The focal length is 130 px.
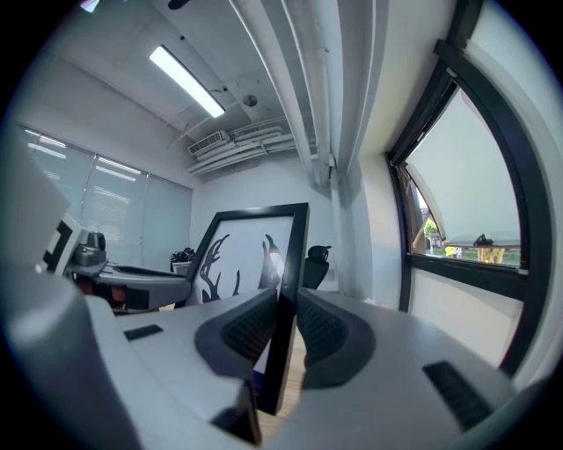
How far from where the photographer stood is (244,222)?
16.4 centimetres

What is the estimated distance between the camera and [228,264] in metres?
0.14

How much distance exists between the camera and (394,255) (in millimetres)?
840

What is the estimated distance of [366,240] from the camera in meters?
1.05

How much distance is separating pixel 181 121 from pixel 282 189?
257.6 cm

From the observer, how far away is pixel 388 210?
0.89m

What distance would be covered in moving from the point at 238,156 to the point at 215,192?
1.01 metres

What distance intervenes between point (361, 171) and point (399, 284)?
3.193 feet

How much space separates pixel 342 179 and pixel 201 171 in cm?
298.5

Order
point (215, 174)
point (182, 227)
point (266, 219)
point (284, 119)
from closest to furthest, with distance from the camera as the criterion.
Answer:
point (266, 219) → point (284, 119) → point (182, 227) → point (215, 174)

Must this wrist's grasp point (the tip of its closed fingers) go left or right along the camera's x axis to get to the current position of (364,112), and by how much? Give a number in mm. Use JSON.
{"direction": "right", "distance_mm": 534}

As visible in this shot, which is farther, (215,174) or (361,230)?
(215,174)

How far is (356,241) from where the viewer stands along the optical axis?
1.47 metres

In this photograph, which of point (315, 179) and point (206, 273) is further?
point (315, 179)

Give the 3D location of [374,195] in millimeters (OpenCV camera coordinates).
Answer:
(706, -221, 939)

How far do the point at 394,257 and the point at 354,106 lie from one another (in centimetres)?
119.8

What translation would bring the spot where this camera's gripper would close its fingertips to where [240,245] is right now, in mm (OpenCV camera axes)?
(-47, -26, 42)

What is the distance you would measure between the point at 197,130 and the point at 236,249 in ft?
11.14

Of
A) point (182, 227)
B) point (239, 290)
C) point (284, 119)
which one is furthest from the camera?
point (182, 227)

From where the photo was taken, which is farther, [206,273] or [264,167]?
[264,167]

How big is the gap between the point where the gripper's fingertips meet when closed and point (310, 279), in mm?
1116

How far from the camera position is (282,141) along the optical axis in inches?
82.25

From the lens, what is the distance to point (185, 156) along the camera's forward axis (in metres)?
2.47

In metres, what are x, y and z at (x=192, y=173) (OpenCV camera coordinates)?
(-2.261, -1.186, 2.663)

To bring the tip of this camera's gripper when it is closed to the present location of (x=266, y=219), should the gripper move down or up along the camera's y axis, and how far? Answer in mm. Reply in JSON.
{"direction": "up", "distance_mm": 57}

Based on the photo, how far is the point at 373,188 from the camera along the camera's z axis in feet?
3.10

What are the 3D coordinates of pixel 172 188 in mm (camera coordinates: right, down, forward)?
(-2425, -736, 2257)
